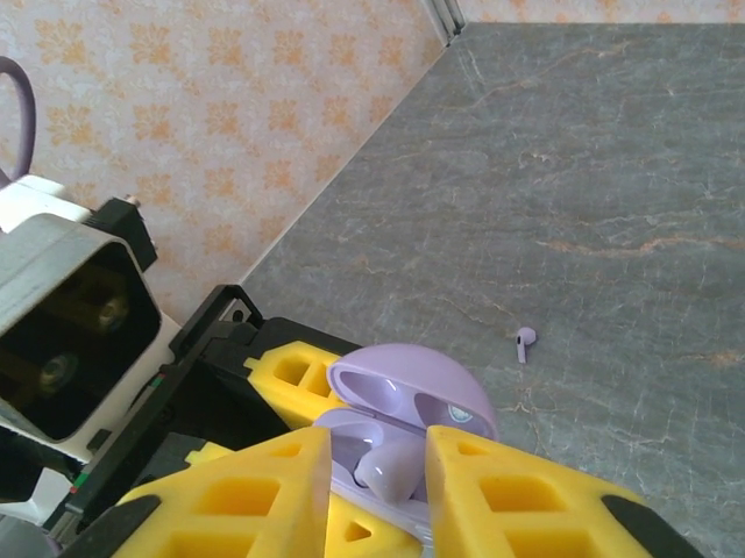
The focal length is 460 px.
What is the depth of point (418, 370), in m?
0.11
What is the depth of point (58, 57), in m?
0.53
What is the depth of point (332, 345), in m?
0.15
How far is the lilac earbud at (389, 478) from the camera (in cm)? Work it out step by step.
Physical size ≈ 1.4 cm
Edges: (389, 442), (389, 502)
Size in the image = 502 - 442 = 60 px
Depth = focal length · physical size / size in the image = 460 · 1.4 / 60 = 10.7 cm
